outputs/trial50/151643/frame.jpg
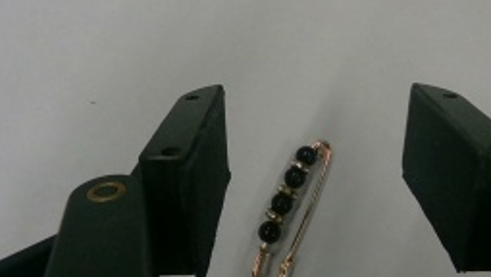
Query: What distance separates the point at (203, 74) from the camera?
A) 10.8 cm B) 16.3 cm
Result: B)
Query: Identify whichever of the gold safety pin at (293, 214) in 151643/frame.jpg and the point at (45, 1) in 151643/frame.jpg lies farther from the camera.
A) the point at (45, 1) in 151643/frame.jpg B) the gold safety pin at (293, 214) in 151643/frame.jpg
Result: A)
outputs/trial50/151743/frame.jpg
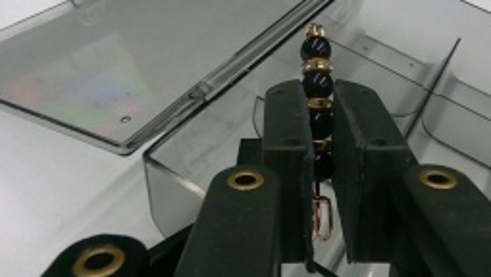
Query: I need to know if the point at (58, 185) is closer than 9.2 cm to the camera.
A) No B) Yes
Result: A)
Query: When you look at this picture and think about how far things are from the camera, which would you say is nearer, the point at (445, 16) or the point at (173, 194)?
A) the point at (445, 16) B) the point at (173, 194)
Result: B)
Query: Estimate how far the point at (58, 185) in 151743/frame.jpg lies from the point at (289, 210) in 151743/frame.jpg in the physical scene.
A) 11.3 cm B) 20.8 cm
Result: A)
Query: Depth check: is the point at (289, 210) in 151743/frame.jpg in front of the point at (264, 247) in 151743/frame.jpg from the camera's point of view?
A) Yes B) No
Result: B)
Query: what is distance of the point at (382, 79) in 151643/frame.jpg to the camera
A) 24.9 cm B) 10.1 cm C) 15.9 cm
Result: C)
